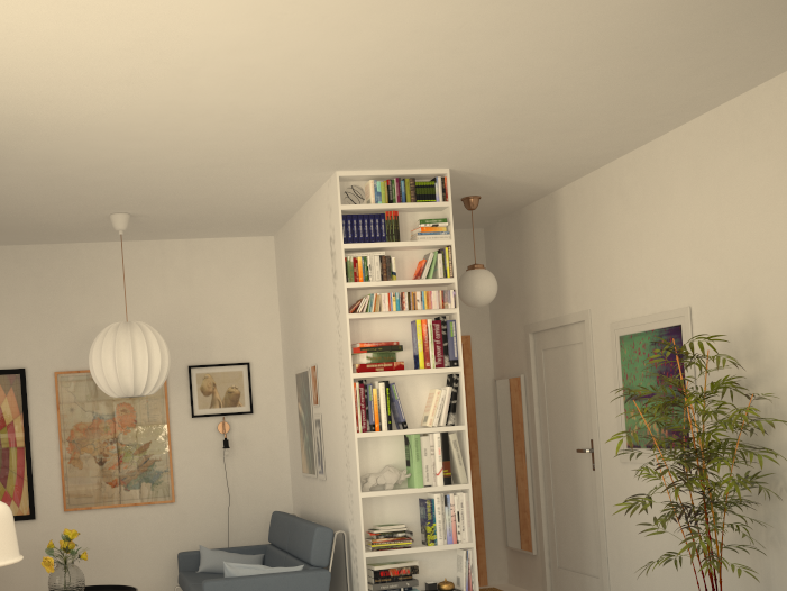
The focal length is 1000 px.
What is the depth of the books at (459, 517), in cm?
613.0
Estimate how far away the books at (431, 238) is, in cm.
614.8
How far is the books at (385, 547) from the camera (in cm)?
604.5
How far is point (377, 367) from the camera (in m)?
6.038
